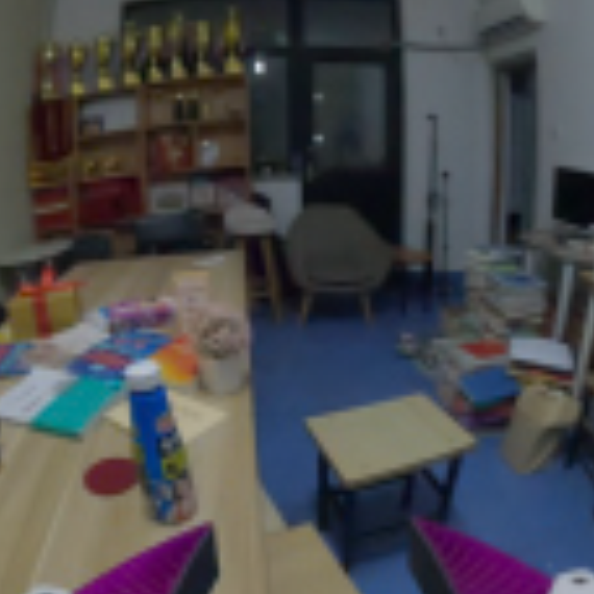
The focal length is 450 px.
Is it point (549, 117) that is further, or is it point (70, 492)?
point (549, 117)

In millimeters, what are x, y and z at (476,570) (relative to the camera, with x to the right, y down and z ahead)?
(48, 71, 97)

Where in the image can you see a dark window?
(341,96)

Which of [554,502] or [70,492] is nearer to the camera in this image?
[70,492]

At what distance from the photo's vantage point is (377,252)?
3.199 m

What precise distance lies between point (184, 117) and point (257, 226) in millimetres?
1101

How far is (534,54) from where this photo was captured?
2685 millimetres

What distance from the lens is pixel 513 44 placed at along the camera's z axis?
290.6 centimetres

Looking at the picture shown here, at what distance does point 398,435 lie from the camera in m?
1.213

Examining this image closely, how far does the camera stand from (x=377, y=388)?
241.4 cm

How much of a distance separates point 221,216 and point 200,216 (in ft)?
2.121

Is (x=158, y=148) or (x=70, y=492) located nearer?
(x=70, y=492)

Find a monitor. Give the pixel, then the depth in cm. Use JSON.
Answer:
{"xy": [586, 200], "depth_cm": 225.9}

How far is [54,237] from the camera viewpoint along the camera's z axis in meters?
3.414

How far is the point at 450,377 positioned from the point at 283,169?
231.8 cm

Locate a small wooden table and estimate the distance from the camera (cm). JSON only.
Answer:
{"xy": [388, 440], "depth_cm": 118.8}

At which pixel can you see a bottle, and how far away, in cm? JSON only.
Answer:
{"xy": [158, 445], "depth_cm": 50.2}

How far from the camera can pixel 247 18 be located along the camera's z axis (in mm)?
3259

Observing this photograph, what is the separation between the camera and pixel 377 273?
10.233ft

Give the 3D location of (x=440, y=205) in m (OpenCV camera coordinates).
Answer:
(1.264, -0.839, 3.883)

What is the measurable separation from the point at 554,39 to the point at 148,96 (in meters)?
2.996
